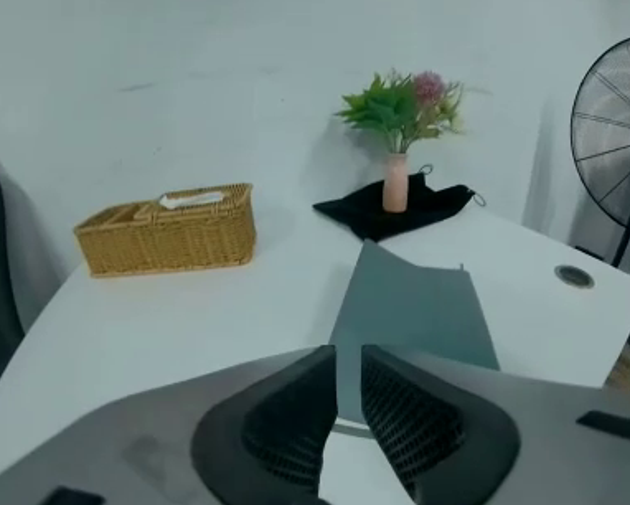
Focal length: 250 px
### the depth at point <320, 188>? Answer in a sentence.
From the lens, point <320, 188> is about 58.4 centimetres away.

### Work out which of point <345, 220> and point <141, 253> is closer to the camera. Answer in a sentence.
Between point <345, 220> and point <141, 253>, the one that comes first in depth is point <141, 253>.

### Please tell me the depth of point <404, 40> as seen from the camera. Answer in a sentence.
Point <404, 40> has a depth from the camera of 45.7 centimetres.

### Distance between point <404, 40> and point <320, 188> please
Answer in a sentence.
The actual distance between point <404, 40> and point <320, 188> is close to 43.5 centimetres.

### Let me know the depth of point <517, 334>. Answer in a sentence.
The estimated depth of point <517, 334> from the camera is 21.3 centimetres.

